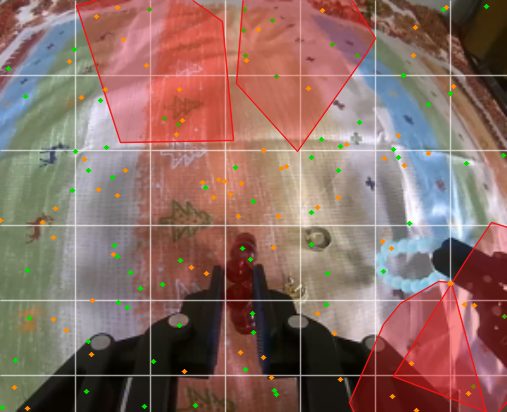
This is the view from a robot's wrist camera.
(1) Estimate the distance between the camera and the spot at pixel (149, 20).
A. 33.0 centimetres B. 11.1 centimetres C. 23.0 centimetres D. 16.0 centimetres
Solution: A
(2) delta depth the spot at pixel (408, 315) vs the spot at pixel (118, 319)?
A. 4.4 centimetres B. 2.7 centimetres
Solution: A
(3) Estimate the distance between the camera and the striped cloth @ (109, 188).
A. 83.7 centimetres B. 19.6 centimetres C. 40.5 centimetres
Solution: B
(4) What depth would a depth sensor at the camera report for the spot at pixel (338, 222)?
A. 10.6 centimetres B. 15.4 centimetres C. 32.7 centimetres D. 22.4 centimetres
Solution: D
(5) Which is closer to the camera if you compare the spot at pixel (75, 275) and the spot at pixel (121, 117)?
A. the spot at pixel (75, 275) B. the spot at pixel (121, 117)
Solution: A
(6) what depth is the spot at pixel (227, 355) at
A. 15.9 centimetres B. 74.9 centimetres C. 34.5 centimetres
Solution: A
